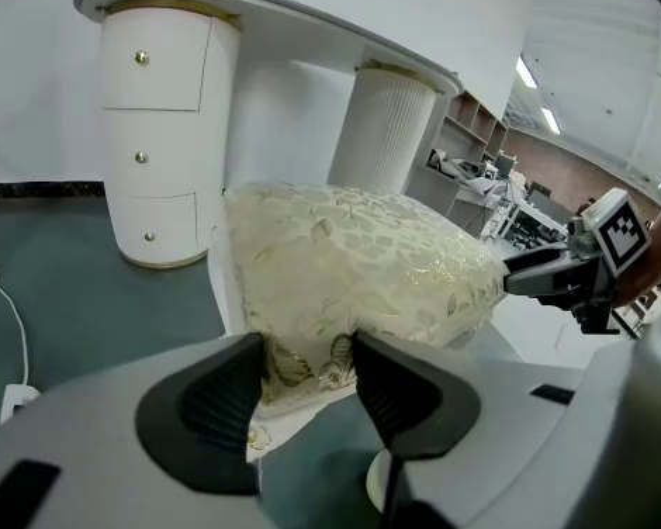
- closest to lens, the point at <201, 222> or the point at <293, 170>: the point at <201, 222>
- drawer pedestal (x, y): <153, 135>
